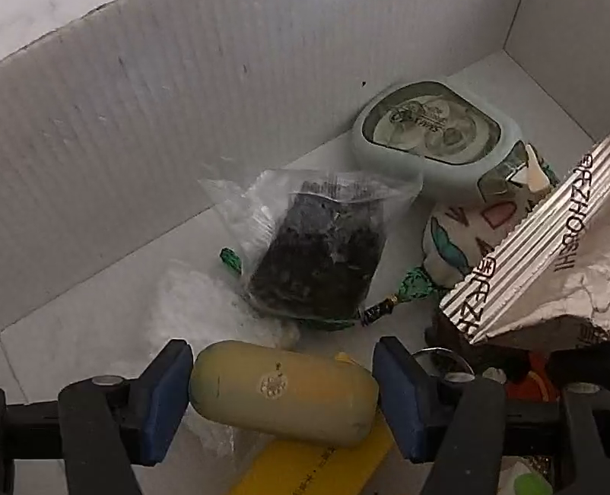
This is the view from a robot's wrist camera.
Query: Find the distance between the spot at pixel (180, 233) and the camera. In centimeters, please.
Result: 22.0 cm.
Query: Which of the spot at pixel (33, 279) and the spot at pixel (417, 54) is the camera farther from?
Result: The spot at pixel (417, 54).
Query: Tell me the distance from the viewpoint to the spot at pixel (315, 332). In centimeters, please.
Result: 19.4 cm.
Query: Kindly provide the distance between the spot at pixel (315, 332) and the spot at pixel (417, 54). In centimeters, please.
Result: 12.0 cm.
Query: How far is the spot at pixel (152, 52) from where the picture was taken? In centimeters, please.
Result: 14.8 cm.
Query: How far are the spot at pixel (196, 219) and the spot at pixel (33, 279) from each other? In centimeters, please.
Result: 6.8 cm.
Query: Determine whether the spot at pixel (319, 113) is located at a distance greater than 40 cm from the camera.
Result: No.
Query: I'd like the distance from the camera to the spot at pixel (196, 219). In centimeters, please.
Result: 22.2 cm.
